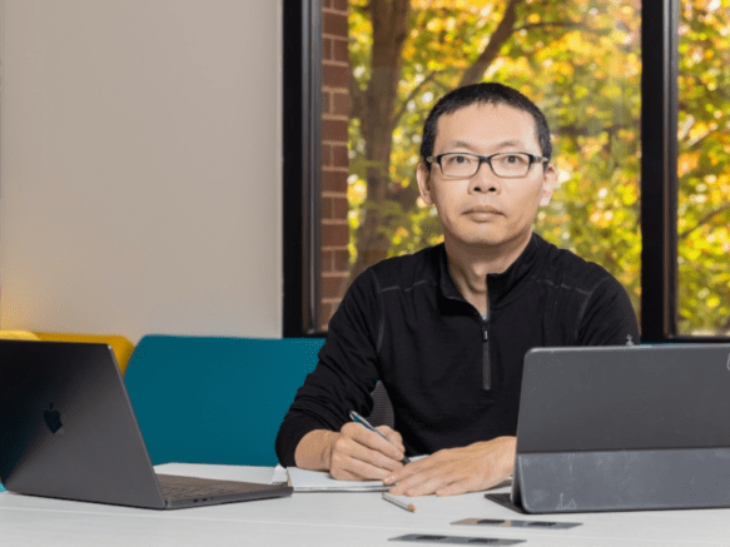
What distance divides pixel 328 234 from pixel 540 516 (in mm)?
2440

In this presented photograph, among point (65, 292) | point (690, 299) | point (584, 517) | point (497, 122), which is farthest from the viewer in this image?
point (65, 292)

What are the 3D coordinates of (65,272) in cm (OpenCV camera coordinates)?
(-110, 0, 414)

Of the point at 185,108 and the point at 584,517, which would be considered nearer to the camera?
the point at 584,517

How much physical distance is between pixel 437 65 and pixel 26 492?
238 cm

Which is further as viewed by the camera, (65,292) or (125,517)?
(65,292)

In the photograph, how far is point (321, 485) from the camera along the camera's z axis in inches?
68.6

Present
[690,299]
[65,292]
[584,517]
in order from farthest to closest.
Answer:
[65,292] → [690,299] → [584,517]

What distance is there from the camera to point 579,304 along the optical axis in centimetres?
219

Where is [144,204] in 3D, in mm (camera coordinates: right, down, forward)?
(-781, -244, 3978)

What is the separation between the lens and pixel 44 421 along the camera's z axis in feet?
5.27

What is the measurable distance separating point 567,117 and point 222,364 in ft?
4.38

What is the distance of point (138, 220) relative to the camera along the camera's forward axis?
3994 mm

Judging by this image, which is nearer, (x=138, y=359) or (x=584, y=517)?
(x=584, y=517)

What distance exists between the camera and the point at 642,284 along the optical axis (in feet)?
11.2

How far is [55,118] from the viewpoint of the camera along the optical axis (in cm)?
415

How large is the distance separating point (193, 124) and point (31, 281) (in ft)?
2.98

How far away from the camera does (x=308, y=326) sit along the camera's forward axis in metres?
3.81

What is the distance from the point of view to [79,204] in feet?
13.5

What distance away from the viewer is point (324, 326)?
3.82m

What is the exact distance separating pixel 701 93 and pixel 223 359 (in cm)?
166

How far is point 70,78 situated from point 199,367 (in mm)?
1341

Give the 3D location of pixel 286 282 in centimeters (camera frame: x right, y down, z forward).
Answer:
(-27, 3, 378)
